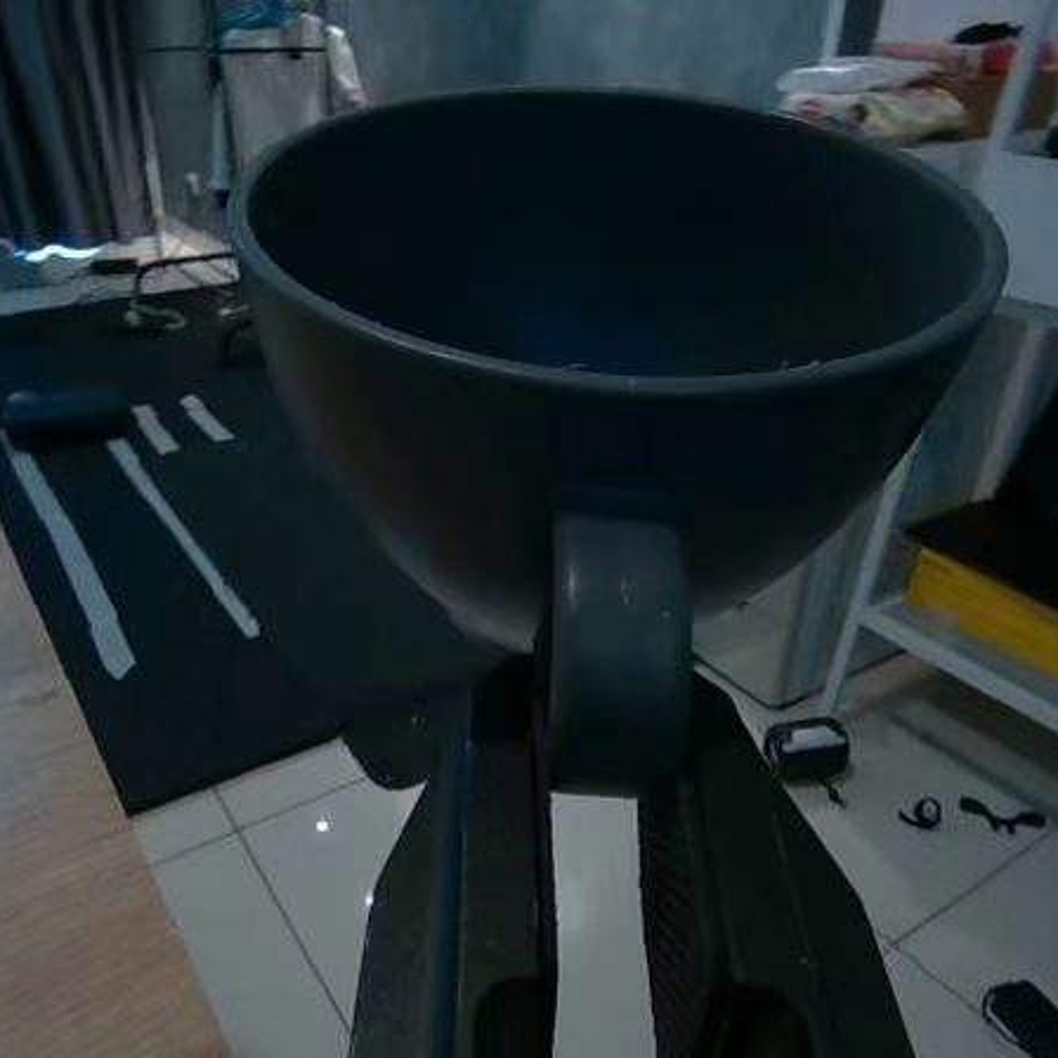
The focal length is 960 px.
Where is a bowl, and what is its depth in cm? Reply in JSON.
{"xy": [622, 310], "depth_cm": 16.0}
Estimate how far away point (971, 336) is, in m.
0.09
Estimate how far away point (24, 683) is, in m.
0.31
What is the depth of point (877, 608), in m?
1.15
